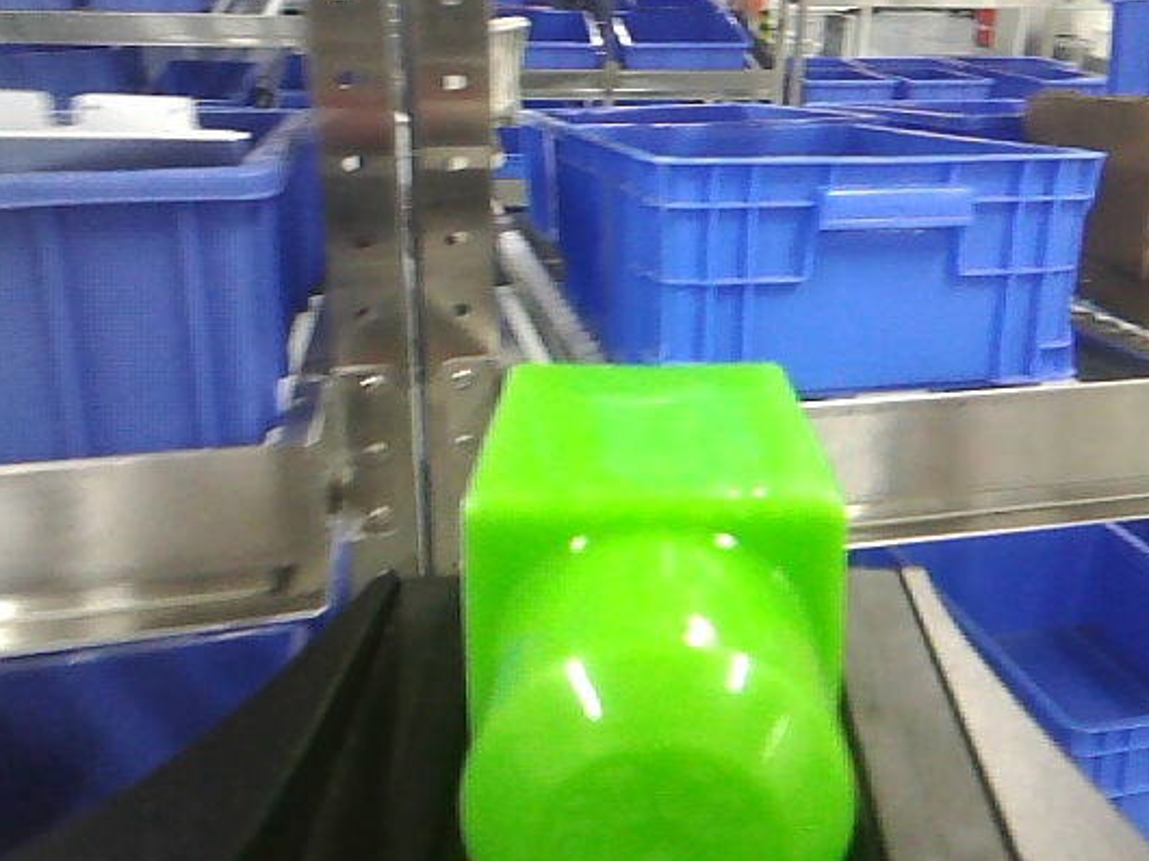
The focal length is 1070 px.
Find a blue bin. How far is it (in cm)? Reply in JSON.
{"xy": [788, 243], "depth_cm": 70.4}
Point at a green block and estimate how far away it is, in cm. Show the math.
Position in the image: (657, 521)
Edge pixels: (467, 635), (842, 635)
Span in the image = 842 - 467 = 375 px
Physical span: about 3.1 cm
Distance from the camera = focal length * physical span / span in the image = 1070 * 3.1 / 375 = 8.8 cm
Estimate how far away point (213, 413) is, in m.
0.598
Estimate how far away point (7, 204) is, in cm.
52.6
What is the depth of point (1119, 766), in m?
0.975
